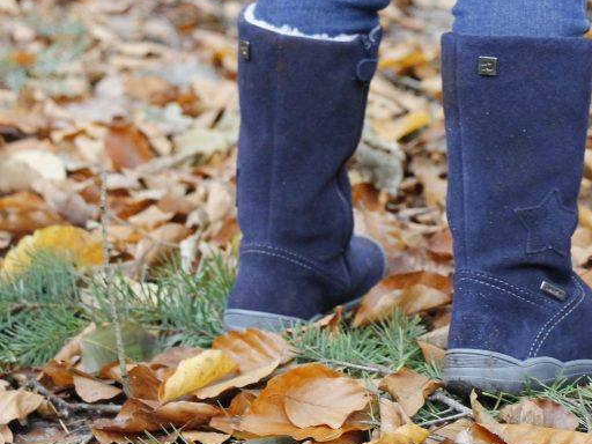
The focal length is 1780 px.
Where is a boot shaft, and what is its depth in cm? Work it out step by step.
Location: (515, 146)
Opposite edges: (505, 272), (517, 37)
Span in the image = √((517 − 505)² + (272 − 37)²) = 235 px
Real span ≈ 16.5 cm
Distance from the camera = focal length × real span / span in the image = 1780 × 16.5 / 235 = 125.0 cm
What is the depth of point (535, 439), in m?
1.179
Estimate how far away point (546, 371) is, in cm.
127.2
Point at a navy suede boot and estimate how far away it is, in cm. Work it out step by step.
Location: (527, 222)
Opposite edges: (498, 37), (552, 378)
Span in the image = √((552 − 498)² + (378 − 37)²) = 345 px
Real span ≈ 24.5 cm
Distance from the camera = focal length × real span / span in the image = 1780 × 24.5 / 345 = 126.4 cm
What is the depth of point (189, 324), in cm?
143.7
